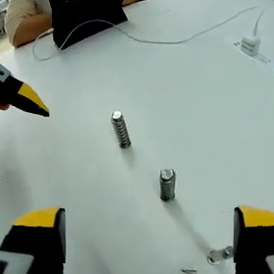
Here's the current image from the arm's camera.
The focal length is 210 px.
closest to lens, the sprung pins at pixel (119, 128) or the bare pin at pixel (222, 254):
The bare pin.
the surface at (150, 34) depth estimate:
47.6 cm.
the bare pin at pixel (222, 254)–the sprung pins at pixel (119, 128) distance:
17.5 cm.
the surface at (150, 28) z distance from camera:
50.3 cm.
